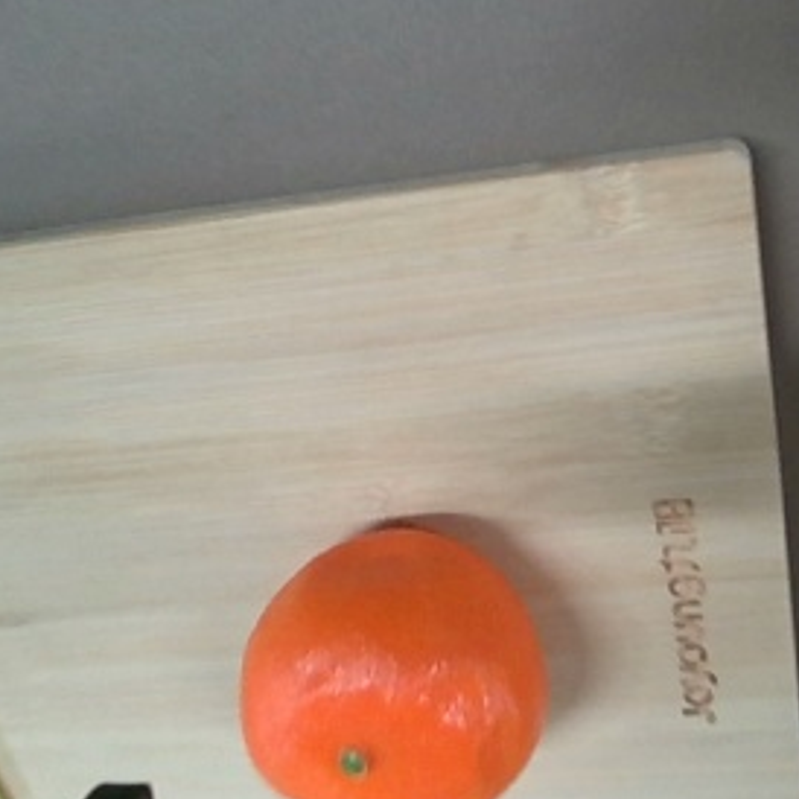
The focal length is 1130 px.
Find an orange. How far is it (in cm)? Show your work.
Pixel: (392, 672)
Endpoints: (269, 607), (527, 762)
Apparent span = sqrt((527 - 269)^2 + (762 - 607)^2) = 301 px
Physical span: about 7.3 cm
Depth = focal length * physical span / apparent span = 1130 * 7.3 / 301 = 27.4 cm
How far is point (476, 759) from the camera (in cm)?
26.5
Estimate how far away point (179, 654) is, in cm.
32.8
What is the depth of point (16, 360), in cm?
29.5
